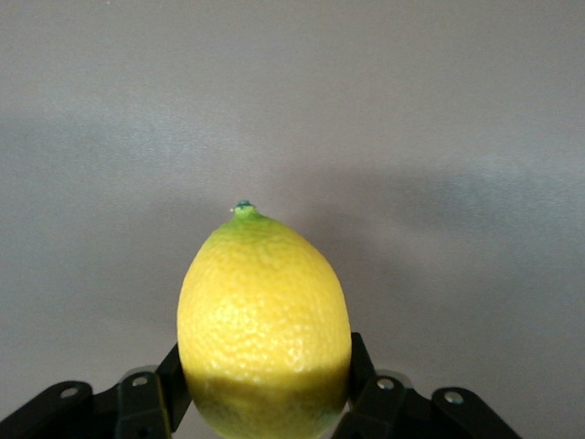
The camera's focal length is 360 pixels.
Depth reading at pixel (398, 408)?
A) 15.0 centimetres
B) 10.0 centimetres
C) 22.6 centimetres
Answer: B
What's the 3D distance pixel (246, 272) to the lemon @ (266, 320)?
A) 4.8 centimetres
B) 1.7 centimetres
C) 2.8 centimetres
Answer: B
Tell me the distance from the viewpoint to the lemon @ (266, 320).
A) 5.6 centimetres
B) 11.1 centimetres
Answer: B
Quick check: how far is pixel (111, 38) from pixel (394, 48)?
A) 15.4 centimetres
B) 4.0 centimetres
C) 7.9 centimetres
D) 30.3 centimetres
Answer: A
